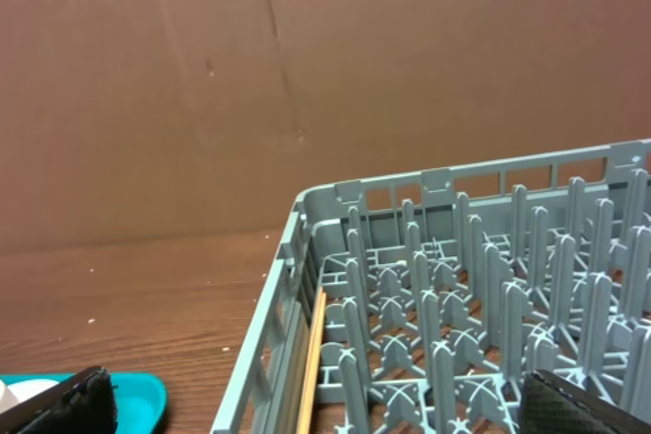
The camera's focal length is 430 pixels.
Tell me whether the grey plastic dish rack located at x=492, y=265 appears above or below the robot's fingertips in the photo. In the photo, the grey plastic dish rack located at x=492, y=265 is above the robot's fingertips.
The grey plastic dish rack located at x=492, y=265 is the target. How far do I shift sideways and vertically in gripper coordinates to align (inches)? Shift 5.7 inches to the right and 3.8 inches down.
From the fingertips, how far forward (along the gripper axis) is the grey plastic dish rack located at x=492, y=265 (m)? About 0.240 metres, forward only.
